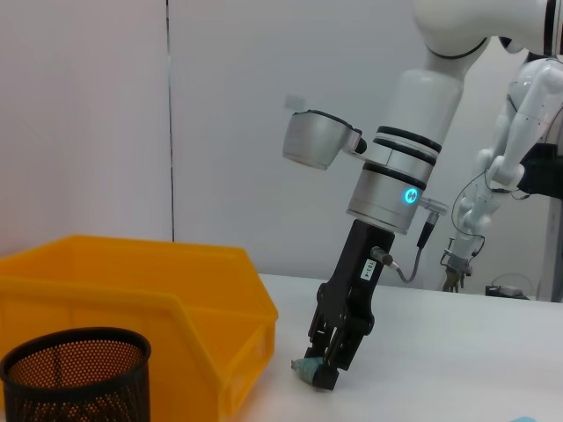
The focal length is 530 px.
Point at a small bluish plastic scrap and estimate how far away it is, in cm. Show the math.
Position in the image: (303, 370)
Endpoints: (307, 358), (307, 382)
Size in the image = 382 - 358 = 24 px
Actual size ≈ 2.2 cm
Depth = focal length × actual size / size in the image = 530 × 2.2 / 24 = 48.6 cm
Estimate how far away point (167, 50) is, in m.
0.822
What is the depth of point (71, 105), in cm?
59.9
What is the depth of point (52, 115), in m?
0.567
